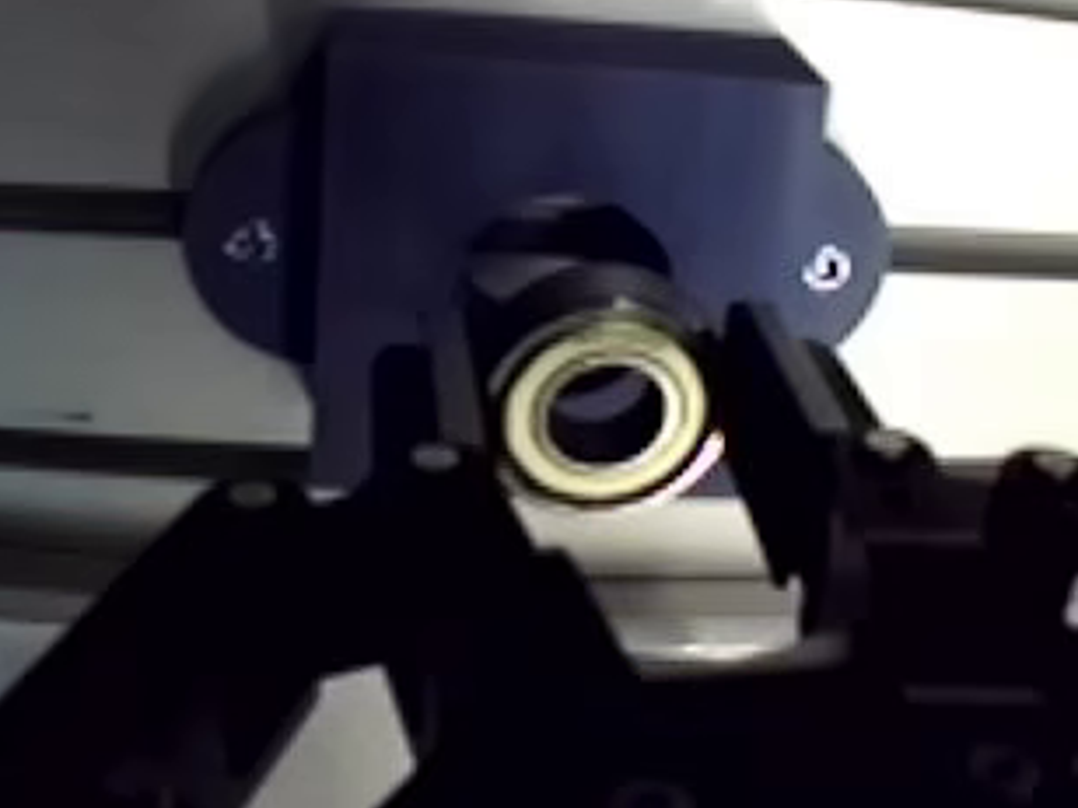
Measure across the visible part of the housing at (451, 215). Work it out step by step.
True size ≈ 10.4 cm
Opposite edges: (197, 289), (826, 107)
Apparent size = sqrt((826 - 197)^2 + (289 - 107)^2) = 655 px
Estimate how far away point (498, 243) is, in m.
0.199
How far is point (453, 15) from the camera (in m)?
0.206
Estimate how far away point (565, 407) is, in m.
0.182
